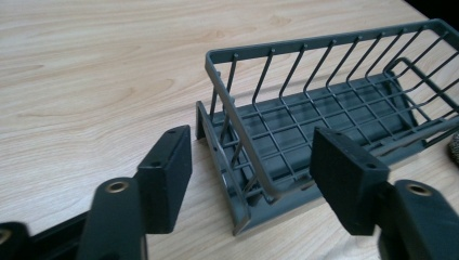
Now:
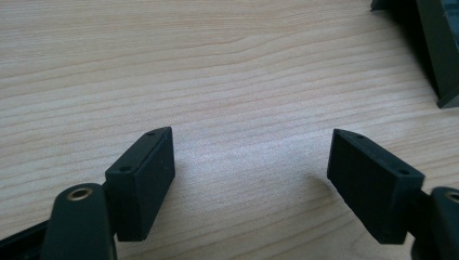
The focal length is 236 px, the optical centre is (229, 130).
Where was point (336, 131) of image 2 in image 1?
on the gripper
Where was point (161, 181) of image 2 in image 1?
on the gripper
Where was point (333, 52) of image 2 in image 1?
hidden
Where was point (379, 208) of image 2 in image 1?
on the gripper
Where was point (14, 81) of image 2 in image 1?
out of view
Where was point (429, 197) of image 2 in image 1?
on the gripper
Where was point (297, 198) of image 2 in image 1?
out of view
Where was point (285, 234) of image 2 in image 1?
out of view
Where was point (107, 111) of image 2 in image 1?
out of view
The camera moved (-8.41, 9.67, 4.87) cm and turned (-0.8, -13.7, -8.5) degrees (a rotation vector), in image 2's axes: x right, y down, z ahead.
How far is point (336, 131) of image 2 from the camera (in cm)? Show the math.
Match in image 1: it moves with the camera, so can't triangulate
Estimated depth ~ 9.0 cm
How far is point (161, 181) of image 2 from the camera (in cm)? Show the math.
Match in image 1: it moves with the camera, so can't triangulate
Estimated depth ~ 7.9 cm
